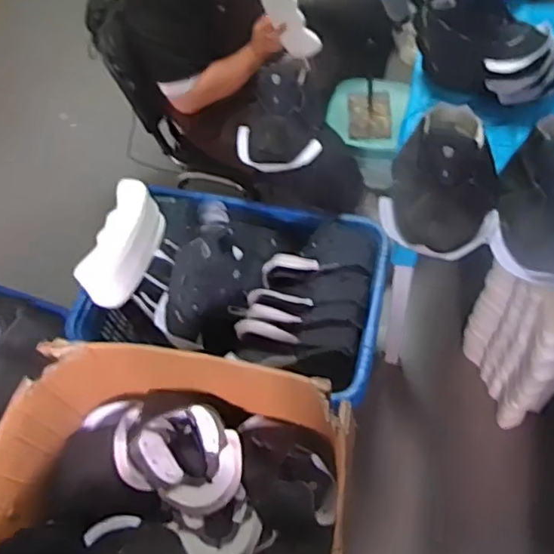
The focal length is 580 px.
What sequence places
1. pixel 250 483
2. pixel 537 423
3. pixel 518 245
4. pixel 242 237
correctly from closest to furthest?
pixel 518 245 → pixel 250 483 → pixel 242 237 → pixel 537 423

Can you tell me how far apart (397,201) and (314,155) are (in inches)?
14.48

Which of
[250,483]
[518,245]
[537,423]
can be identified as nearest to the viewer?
[518,245]

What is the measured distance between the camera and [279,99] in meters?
1.429

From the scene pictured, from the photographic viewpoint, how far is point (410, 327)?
1.852 meters

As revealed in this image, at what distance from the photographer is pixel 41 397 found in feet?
4.211

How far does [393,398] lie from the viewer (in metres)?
1.826

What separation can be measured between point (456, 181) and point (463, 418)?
0.994 m

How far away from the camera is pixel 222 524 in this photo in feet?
4.469

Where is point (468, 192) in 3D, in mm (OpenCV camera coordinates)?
(356, -157, 1057)

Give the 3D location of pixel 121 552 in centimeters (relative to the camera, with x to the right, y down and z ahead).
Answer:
(-34.2, 61.3, 131.1)

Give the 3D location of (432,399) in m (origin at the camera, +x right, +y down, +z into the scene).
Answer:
(0.493, 0.389, 1.813)

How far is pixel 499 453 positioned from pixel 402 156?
3.577 ft

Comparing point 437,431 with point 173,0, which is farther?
point 437,431

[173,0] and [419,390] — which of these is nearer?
[173,0]

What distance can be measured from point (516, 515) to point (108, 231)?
1449 mm

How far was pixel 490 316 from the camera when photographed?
154.6 centimetres

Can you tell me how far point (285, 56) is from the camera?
1.450m

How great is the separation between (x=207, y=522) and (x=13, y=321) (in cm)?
68.9

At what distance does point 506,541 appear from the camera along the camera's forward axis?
1.575 m

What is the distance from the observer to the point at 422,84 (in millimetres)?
1317

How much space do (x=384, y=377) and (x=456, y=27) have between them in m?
1.079

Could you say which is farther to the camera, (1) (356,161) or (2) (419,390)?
(2) (419,390)
